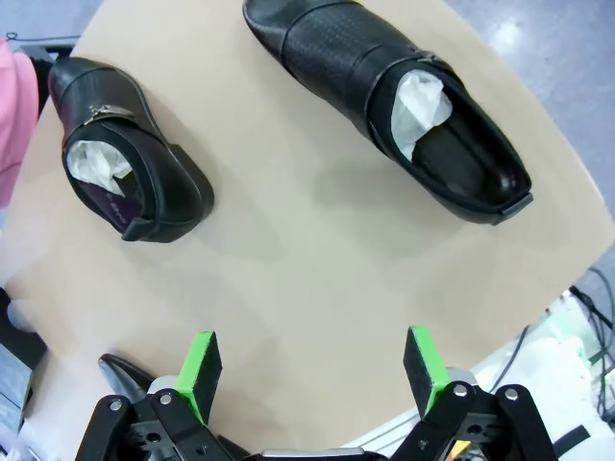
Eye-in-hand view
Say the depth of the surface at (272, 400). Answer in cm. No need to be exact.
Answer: 39 cm.
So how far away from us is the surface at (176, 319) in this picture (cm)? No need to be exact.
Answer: 39 cm.
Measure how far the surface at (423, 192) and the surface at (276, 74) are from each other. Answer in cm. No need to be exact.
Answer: 17 cm.
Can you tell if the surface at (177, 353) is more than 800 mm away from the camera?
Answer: No.
